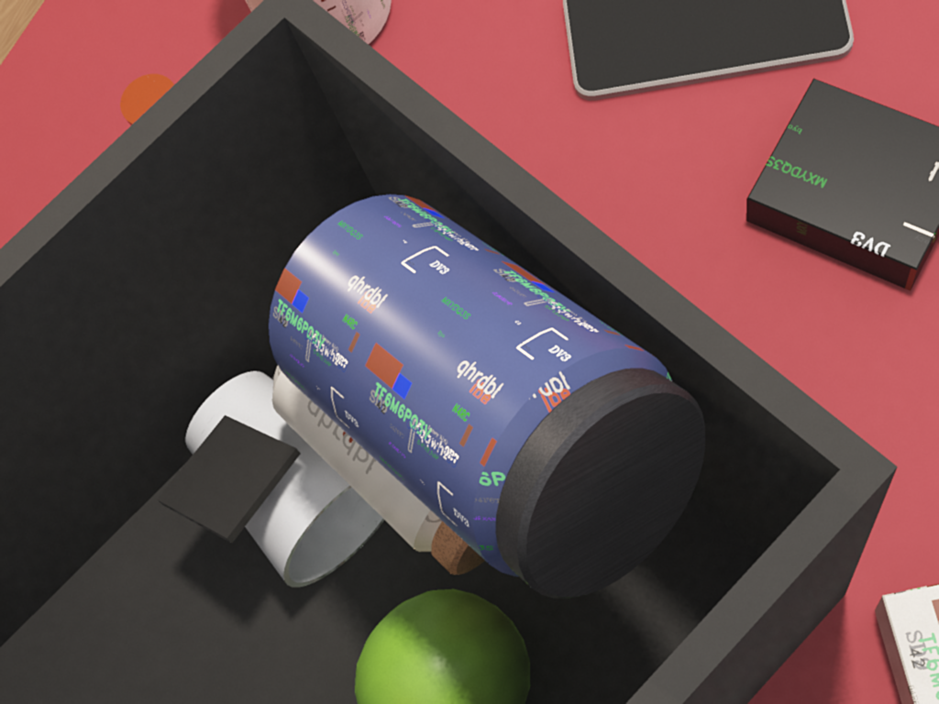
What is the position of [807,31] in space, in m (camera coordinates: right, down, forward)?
(0.180, -0.171, 0.748)

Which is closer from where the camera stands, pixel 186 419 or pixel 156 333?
pixel 156 333

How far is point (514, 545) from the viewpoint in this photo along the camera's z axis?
435 millimetres

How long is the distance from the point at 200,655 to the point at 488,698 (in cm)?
17.1

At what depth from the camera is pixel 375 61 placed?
536 mm

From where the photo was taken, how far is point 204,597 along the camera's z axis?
702 millimetres

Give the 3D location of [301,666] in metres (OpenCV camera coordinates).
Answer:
(-0.082, 0.153, 0.681)

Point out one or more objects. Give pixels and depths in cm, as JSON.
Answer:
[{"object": "jar", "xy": [488, 394], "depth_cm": 44.2}]

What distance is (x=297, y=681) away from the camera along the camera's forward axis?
67.9cm

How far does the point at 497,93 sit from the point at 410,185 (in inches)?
7.12

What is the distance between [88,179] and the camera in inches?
21.27

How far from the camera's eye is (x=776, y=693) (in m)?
0.642

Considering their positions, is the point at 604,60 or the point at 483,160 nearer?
the point at 483,160

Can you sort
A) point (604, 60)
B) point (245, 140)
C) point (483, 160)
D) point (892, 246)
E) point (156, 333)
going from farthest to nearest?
1. point (604, 60)
2. point (892, 246)
3. point (156, 333)
4. point (245, 140)
5. point (483, 160)

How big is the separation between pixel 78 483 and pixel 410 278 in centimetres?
25.9

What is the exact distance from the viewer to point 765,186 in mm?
700

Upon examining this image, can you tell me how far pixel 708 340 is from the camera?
475 mm

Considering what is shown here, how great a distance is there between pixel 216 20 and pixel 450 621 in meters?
0.409
